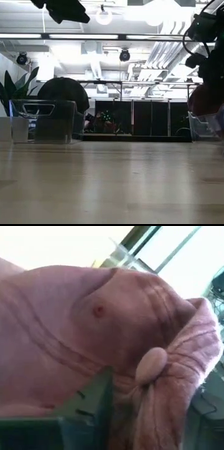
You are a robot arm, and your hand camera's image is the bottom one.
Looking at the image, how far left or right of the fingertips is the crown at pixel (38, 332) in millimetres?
left by 51

